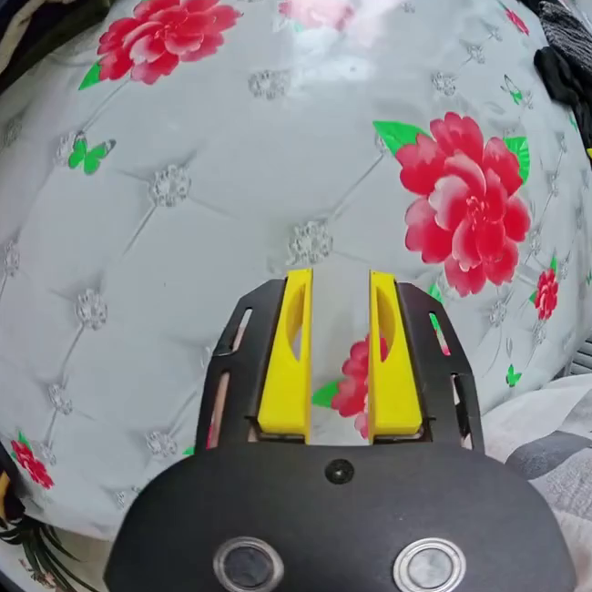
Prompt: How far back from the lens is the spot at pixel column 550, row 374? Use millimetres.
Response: 306 mm

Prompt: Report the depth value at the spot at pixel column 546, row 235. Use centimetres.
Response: 25.3 cm

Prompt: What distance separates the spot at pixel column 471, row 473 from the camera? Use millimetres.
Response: 42 mm

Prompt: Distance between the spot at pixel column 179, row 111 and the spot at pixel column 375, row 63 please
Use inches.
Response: 7.9 in

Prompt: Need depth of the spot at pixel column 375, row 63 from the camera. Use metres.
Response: 0.187 m

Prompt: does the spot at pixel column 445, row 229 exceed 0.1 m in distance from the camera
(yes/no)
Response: Yes

